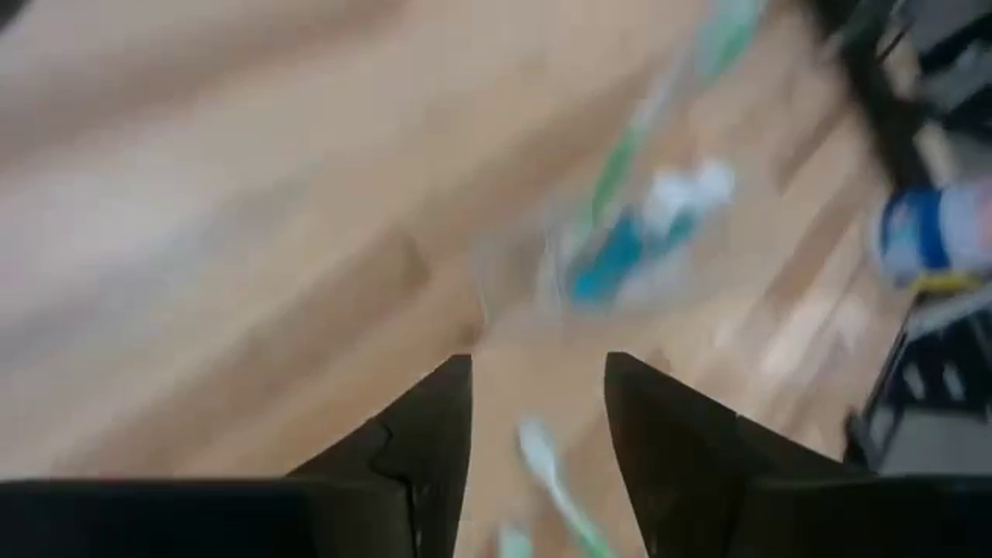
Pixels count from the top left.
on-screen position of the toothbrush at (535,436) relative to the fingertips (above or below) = below
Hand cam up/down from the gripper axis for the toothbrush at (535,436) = down
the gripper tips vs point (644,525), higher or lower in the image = higher
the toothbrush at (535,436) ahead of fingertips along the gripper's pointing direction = 15.0 cm
